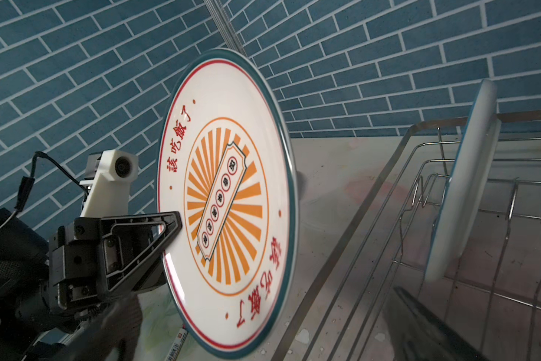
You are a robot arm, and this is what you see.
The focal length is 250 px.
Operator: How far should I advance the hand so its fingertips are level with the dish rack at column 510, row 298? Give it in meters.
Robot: 0.111
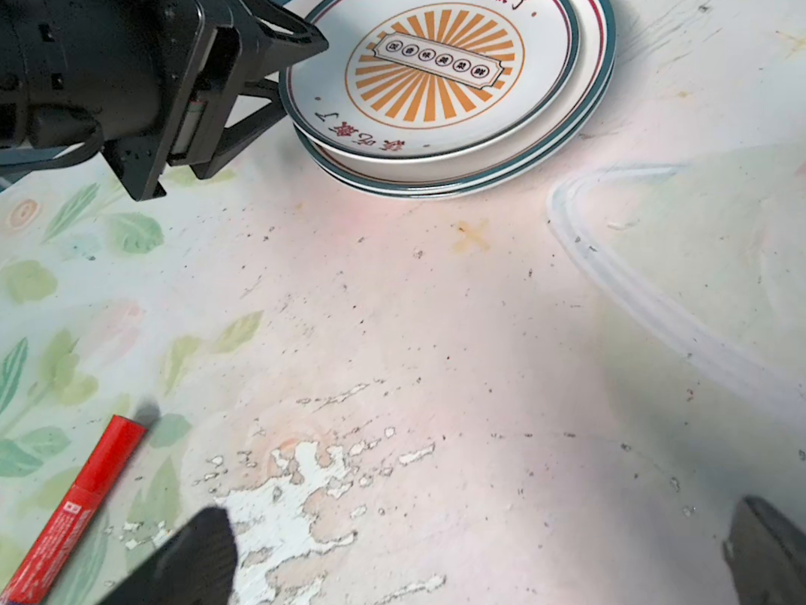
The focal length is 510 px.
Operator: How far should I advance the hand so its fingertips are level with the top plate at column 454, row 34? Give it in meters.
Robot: 0.296
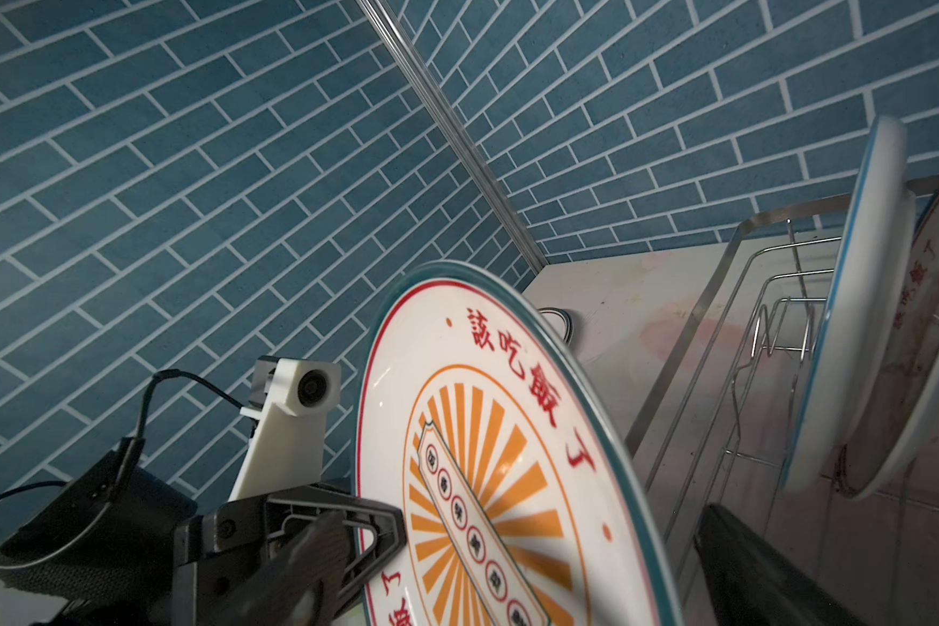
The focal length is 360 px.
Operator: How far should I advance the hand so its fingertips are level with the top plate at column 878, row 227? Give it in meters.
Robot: 0.081
